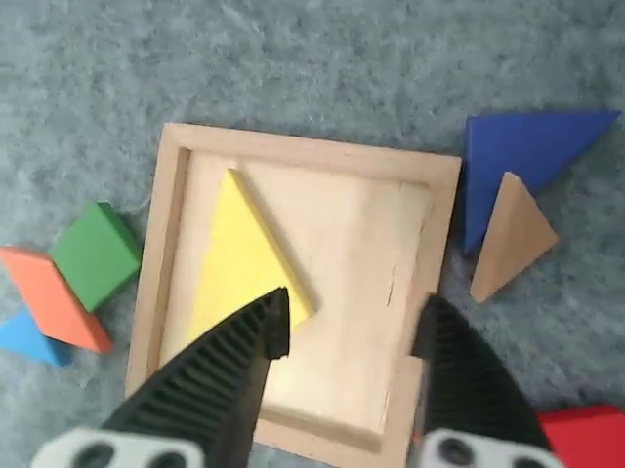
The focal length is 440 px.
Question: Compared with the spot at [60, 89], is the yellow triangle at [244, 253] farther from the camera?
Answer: no

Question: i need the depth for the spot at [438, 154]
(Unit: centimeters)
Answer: 17 cm

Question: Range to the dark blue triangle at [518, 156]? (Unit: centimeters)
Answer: 16 cm

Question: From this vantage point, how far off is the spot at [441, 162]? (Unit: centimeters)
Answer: 17 cm

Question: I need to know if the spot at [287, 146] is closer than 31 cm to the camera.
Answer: yes

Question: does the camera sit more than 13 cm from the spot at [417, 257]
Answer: yes

